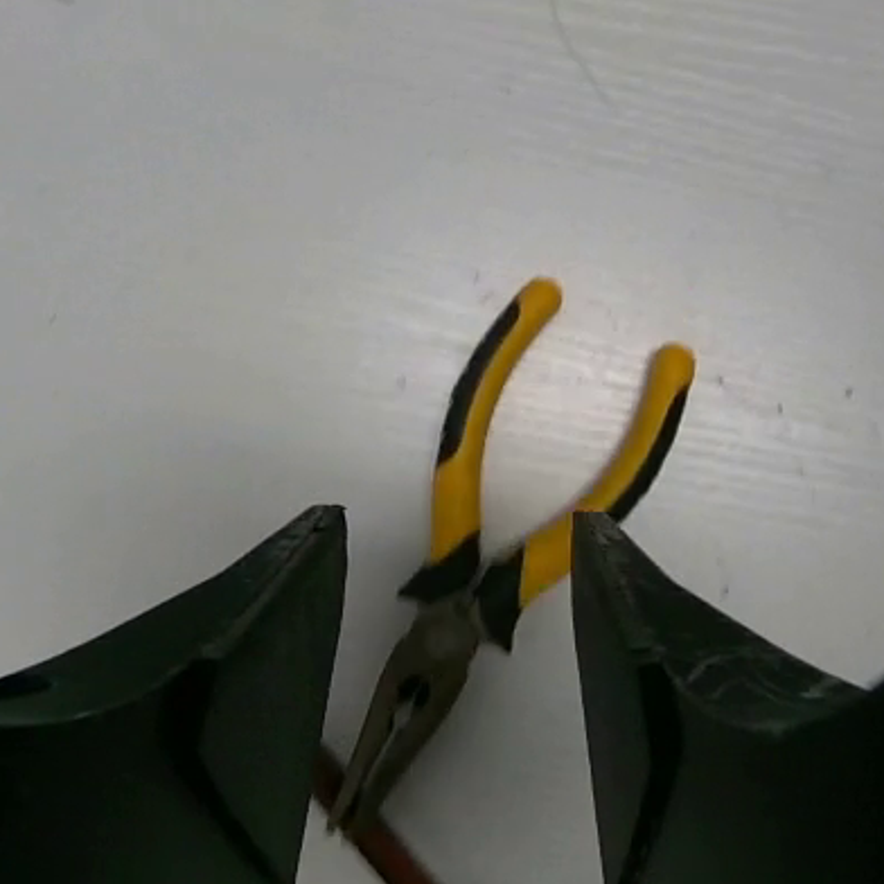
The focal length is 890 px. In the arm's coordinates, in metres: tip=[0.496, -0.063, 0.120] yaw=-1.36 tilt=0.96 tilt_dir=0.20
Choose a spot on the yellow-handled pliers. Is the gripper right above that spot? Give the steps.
Yellow-handled pliers: pixel (470, 600)
Spot straight below the gripper: (462, 516)
Error right in the image ~ 0.002 m
Error up in the image ~ -0.023 m
Image right, in the arm's axes = (cos(yaw), sin(yaw)) = (cos(-1.36), sin(-1.36)) = (0.209, -0.978)
Image up, in the arm's axes = (-sin(yaw), cos(yaw)) = (0.978, 0.209)
Move = error right * image right + error up * image up = 0.002 * (0.209, -0.978) + (-0.023) * (0.978, 0.209) = (-0.022, -0.007) m
New position = tip + move = (0.496, -0.063) + (-0.022, -0.007) = (0.474, -0.070) m
Length of the move = sqrt((-0.022)**2 + (-0.007)**2) = 0.023 m
Lined up (within 0.02 m)? 0.023 >= 0.02, so no
